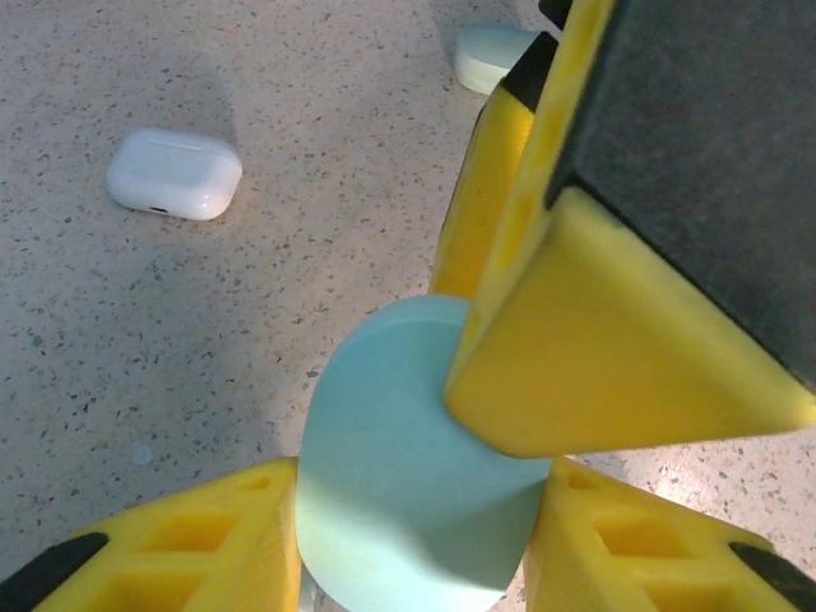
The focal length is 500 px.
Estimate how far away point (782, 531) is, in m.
0.20
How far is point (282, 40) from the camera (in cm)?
30.8
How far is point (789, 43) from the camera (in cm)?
3.9
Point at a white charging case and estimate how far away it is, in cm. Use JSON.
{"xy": [182, 175], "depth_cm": 23.1}
